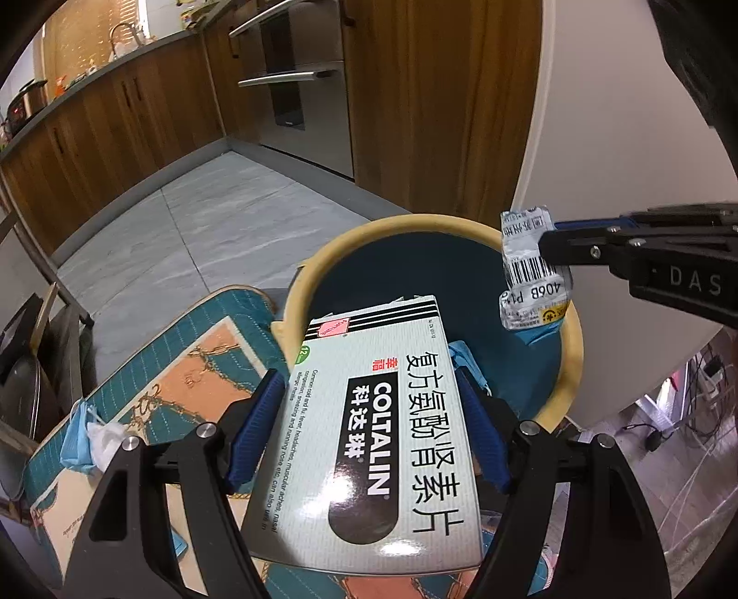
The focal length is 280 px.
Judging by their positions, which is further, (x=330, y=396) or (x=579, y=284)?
(x=579, y=284)

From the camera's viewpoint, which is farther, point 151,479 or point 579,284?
point 579,284

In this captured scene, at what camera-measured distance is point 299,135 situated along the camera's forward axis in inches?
28.60

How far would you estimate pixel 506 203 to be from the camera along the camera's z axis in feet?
1.31

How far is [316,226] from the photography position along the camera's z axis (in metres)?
0.74

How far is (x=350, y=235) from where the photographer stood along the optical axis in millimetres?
285

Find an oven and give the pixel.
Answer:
(300, 83)

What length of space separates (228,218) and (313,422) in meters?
0.90

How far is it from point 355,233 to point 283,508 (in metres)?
0.26

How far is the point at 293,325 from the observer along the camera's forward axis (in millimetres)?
216

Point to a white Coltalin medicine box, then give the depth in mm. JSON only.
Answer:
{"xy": [373, 433], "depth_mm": 85}

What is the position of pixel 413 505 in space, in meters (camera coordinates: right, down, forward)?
(0.013, 0.054, 0.061)

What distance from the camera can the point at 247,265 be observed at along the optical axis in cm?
66.5

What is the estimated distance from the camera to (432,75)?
338mm

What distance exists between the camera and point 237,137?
43.30 inches

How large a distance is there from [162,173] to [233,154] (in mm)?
402

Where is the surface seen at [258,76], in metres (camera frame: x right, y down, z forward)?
(-0.352, -0.746, 0.666)

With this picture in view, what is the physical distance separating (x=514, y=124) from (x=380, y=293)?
0.31m

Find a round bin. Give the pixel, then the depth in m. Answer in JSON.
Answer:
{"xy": [318, 267], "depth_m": 0.258}

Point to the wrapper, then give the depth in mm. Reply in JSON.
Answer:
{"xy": [530, 272], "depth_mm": 132}
